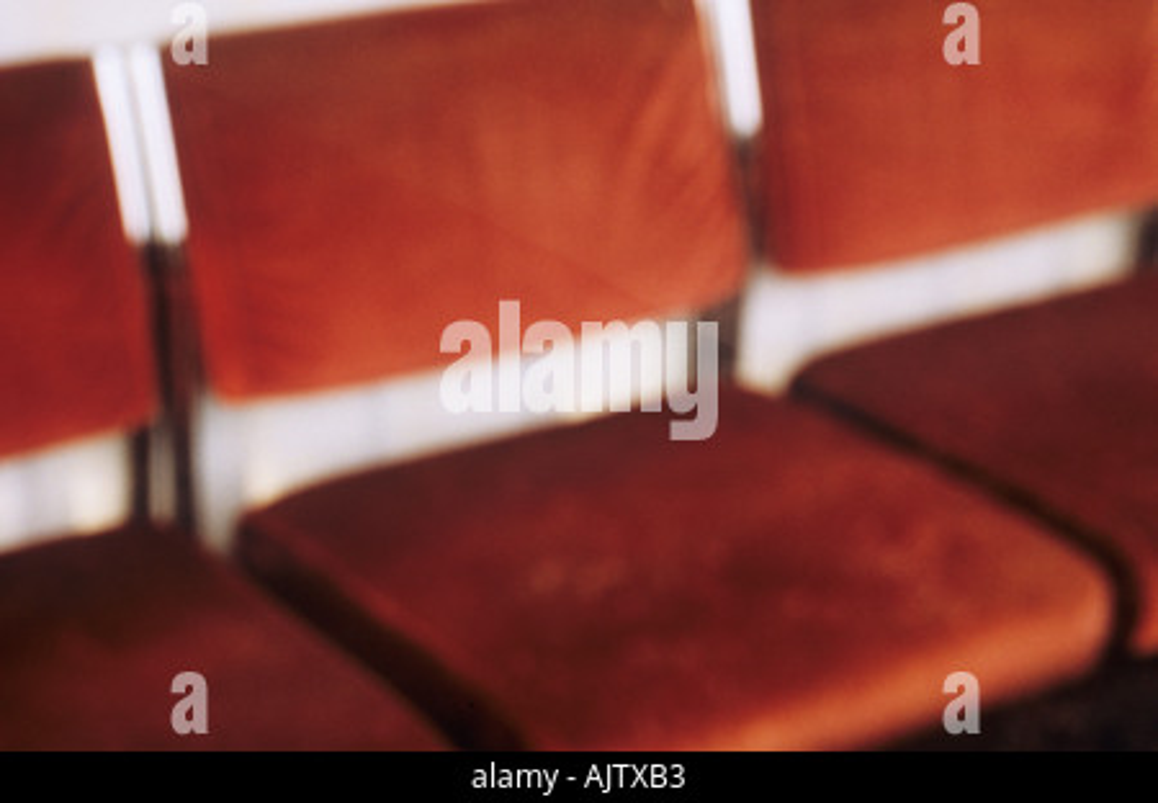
**What's the distance from my viewpoint to the chair cushion near (688, 582)?**
1.65 metres.

**Guess how far pixel (1107, 495) is from the lens.**
1.75 metres.

**Check whether the distance from the camera to pixel (652, 147) exceeds 4 metres. True or false?**
False.

**From the camera, how far is pixel (907, 14)?**
1.98 metres.

**Need depth of pixel (706, 132) from the camera.**
1.89 metres.

**What distance separates pixel (907, 14) from the chair cushion near (688, 582)?**
0.58 metres.

**Pixel (652, 147) from pixel (706, 132), distance?**
0.05 metres.

